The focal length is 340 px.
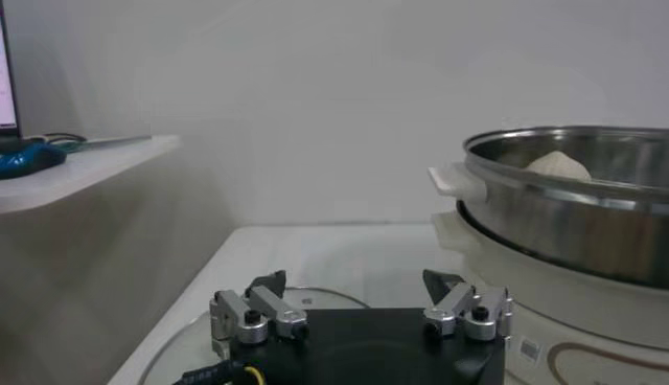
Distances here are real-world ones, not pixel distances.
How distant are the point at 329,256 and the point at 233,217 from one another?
263 mm

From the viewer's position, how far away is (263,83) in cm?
64.8

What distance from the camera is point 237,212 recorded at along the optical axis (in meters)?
0.742

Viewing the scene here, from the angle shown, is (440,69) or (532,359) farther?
(440,69)

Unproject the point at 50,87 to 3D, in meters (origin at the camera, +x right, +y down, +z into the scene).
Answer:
(-0.568, -0.214, 0.673)

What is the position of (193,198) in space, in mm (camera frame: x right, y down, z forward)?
(-309, 5, 736)

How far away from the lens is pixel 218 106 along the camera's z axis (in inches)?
26.29

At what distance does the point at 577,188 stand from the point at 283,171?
539 mm

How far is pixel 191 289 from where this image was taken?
0.524 meters

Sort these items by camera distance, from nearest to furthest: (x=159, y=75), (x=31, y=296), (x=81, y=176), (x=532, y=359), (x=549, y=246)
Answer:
(x=549, y=246) < (x=532, y=359) < (x=81, y=176) < (x=159, y=75) < (x=31, y=296)

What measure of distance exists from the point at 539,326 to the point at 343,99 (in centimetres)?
48.9

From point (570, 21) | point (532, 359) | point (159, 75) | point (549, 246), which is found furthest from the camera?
point (159, 75)

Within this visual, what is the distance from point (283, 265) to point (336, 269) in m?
0.092

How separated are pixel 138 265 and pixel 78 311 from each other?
227mm

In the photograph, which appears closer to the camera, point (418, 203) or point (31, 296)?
point (418, 203)

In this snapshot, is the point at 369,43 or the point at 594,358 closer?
the point at 594,358

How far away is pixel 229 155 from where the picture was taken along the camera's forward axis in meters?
0.699

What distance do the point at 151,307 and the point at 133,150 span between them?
500mm

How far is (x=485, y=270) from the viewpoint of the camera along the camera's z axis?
34.1 cm

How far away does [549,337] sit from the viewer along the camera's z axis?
0.292m

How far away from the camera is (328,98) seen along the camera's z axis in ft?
2.134

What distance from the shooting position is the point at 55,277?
822mm

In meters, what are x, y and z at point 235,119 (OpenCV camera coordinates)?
(-0.201, -0.149, 0.675)
